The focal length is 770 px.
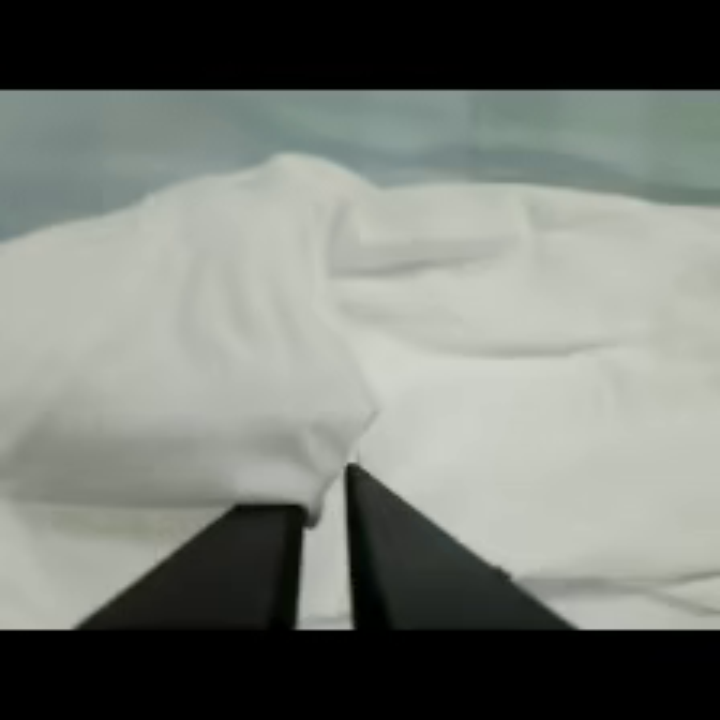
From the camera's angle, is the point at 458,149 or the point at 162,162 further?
the point at 458,149

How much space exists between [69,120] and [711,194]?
24.3 cm

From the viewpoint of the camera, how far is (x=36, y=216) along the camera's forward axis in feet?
0.69

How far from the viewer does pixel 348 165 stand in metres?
0.24

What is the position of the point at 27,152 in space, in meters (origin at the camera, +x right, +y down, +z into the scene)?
(-0.083, -0.059, 0.207)

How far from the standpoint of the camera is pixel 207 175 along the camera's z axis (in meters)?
0.23

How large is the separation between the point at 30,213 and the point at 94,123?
0.03 metres

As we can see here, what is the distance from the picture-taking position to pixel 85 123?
21.3 centimetres

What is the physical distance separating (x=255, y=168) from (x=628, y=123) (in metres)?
0.15

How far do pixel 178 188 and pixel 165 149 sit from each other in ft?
0.04

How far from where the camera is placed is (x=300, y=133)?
237mm

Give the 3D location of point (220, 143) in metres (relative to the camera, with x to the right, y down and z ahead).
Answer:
(-0.034, -0.068, 0.228)

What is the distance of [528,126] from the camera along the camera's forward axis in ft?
0.89

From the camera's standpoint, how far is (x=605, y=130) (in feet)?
0.93

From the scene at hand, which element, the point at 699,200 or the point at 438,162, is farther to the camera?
the point at 699,200

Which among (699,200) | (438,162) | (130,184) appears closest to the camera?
(130,184)

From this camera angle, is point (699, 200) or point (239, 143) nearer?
point (239, 143)

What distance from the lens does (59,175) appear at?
0.21 metres

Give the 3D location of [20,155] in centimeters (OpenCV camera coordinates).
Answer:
(-8.4, -5.8, 20.7)

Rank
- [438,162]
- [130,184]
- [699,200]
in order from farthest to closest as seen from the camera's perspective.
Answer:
[699,200], [438,162], [130,184]

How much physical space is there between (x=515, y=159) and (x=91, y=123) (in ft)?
0.47

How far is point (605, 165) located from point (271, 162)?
0.13 metres

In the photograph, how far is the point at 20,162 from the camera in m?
0.21
